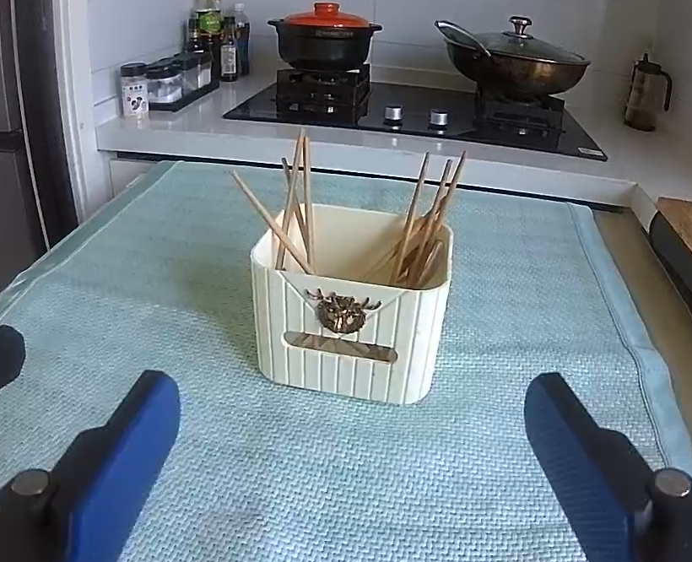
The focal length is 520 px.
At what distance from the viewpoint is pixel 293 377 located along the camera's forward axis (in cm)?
46.3

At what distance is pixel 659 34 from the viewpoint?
1.08m

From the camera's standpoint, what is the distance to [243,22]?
1275mm

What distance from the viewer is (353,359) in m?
0.44

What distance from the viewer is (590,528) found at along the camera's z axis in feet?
0.27

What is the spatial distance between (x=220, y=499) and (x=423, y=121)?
82.7cm

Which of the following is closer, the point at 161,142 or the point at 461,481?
the point at 461,481

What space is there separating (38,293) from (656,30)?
1501 mm

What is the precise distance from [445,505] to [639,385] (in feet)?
0.84

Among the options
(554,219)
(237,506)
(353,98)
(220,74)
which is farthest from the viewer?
(220,74)

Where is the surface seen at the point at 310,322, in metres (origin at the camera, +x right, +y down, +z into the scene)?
(-0.029, 0.034, 0.424)

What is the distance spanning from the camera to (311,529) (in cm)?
34.8

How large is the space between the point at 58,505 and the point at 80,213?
1.04 metres

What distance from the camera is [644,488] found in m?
0.08

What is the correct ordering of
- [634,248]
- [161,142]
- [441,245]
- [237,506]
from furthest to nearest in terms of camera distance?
[161,142] → [634,248] → [441,245] → [237,506]

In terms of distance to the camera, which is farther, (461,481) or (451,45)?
(451,45)

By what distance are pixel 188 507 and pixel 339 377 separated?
0.567 feet

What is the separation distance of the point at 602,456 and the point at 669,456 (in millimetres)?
413

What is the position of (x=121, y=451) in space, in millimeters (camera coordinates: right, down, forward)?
(-43, 34, 91)

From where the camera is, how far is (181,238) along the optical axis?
69.2cm

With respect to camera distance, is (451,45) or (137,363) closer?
(137,363)

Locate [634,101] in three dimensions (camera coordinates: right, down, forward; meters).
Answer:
(0.753, -0.451, 1.141)

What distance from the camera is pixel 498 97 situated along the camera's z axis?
1.00m
